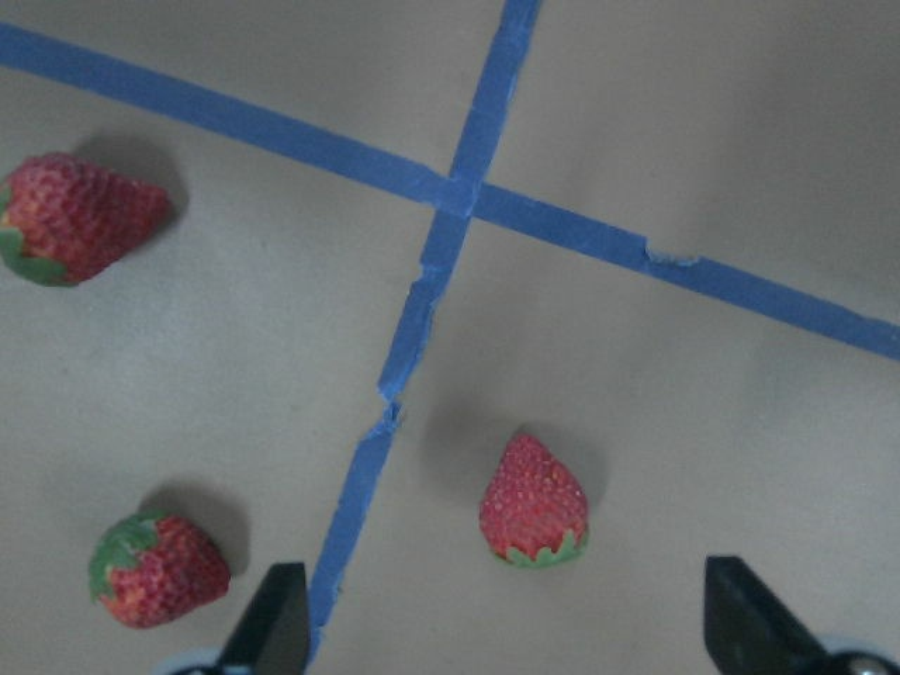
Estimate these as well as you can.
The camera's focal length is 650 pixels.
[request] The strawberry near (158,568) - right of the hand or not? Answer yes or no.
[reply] No.
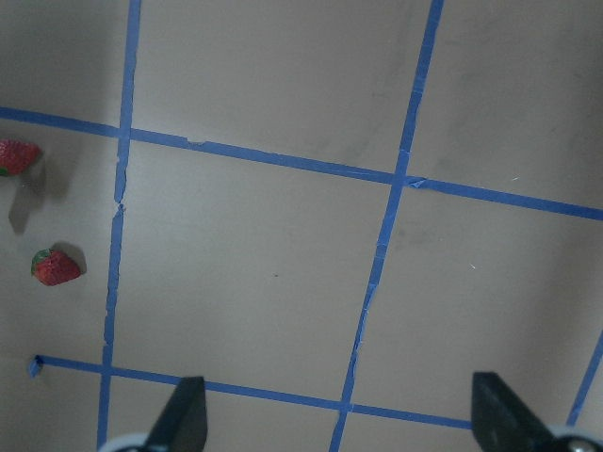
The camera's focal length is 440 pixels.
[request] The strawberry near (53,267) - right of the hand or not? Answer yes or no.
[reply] No.
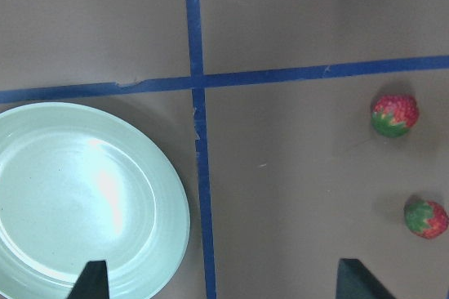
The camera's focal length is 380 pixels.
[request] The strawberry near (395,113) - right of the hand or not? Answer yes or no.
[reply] Yes.
